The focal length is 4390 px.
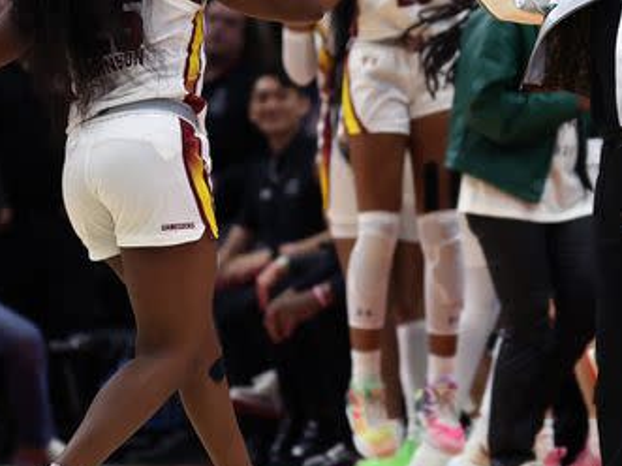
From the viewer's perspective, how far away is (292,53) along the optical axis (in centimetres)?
1787

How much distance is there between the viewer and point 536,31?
15.5 metres

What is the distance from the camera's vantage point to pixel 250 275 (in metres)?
20.8

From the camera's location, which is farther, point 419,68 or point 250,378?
point 250,378

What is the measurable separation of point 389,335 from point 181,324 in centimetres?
631

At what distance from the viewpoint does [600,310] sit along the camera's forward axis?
40.1ft

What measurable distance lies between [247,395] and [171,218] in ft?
28.9

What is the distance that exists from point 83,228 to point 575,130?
14.5 ft

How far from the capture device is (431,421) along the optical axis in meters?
16.5

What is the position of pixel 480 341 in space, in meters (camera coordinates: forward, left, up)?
(16.73, -0.64, -0.41)

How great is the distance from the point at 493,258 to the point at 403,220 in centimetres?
191

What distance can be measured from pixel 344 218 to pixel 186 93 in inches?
226

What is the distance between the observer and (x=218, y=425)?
12038 millimetres

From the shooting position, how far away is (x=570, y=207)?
15647 millimetres

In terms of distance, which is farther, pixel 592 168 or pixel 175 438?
pixel 175 438

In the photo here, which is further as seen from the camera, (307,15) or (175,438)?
(175,438)

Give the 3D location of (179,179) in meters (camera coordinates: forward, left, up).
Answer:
(11.62, 0.35, 0.14)

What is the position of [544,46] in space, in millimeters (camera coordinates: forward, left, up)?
(12296, -653, 524)

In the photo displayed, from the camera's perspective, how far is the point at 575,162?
15.8m

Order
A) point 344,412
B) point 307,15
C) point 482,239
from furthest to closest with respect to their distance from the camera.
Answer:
point 344,412, point 482,239, point 307,15

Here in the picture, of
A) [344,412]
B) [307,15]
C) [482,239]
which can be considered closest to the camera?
[307,15]

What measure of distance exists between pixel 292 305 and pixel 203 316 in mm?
7635

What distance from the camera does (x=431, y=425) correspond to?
652 inches
